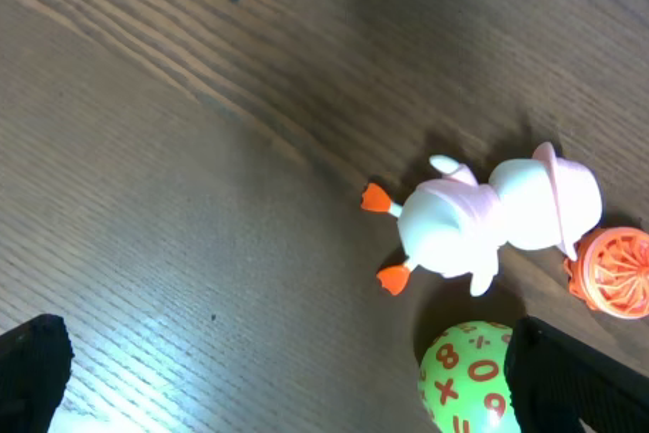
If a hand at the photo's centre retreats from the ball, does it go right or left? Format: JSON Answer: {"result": "left"}
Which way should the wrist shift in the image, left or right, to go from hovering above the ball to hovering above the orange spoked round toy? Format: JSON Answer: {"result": "right"}
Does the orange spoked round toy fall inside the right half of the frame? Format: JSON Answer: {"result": "yes"}
